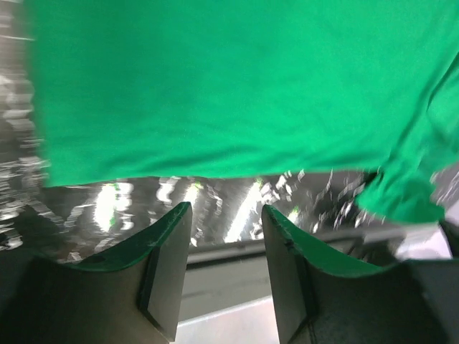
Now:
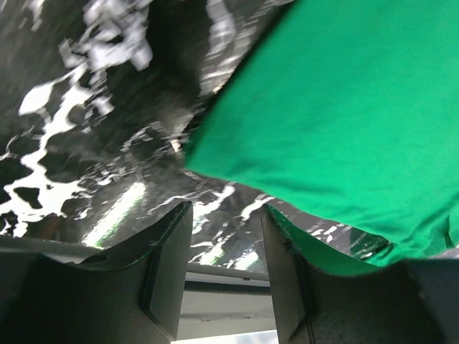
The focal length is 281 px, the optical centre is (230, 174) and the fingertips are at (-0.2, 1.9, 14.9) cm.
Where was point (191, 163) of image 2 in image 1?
[55, 181]
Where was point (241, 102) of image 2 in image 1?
[60, 122]
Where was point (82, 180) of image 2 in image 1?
out of view
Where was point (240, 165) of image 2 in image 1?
[104, 166]
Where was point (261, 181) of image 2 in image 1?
[142, 170]
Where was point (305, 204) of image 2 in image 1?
[213, 171]
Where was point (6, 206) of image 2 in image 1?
out of view
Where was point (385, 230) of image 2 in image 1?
[348, 161]
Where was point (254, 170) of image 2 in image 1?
[121, 164]
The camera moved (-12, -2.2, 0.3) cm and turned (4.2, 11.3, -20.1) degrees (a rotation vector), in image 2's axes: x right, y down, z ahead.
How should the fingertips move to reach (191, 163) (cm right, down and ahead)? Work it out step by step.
In image 1: (55, 181)
Lens distortion: small
Without the rotation = (55, 181) rotated by (-4.2, -11.3, 20.1) degrees = (-26, 123)
Shift in x = -26 - 191 = -217 px
Pixels from centre = -26 - 230 = -256 px
Depth = (focal length * move right - pixels from centre * move ahead) / shift = (281 * (-12) - (-256) * 0.3) / (-217) = (-3372 - (-76.8)) / (-217) = -3295.2 / (-217) = 15.2 cm
Right of the camera = (x - centre x) * depth / focal length = (191 - 230) * 15.2 / 281 = -2.1 cm
Down from the camera = (y - centre y) * depth / focal length = (163 - 174) * 15.2 / 281 = -0.6 cm
From the fingertips = (right, down, depth) - fingertips = (-2.1, -0.6, 15.2) - (-0.2, 1.9, 14.9) = (-1.9, -2.5, 0.3) cm
Between the fingers? no
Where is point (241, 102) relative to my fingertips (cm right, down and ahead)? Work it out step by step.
In image 1: (60, 122)
Lens distortion: small
Without the rotation = (60, 122) rotated by (-4.2, -11.3, 20.1) degrees = (9, 64)
Shift in x = 9 - 241 = -232 px
Pixels from centre = 9 - 230 = -221 px
Depth = (focal length * move right - pixels from centre * move ahead) / shift = (281 * (-12) - (-221) * 0.3) / (-232) = (-3372 - (-66.3)) / (-232) = -3305.7 / (-232) = 14.2 cm
Right of the camera = (x - centre x) * depth / focal length = (241 - 230) * 14.2 / 281 = 0.6 cm
Down from the camera = (y - centre y) * depth / focal length = (102 - 174) * 14.2 / 281 = -3.6 cm
From the fingertips = (right, down, depth) - fingertips = (0.6, -3.6, 14.2) - (-0.2, 1.9, 14.9) = (0.8, -5.5, -0.7) cm
Between the fingers? no
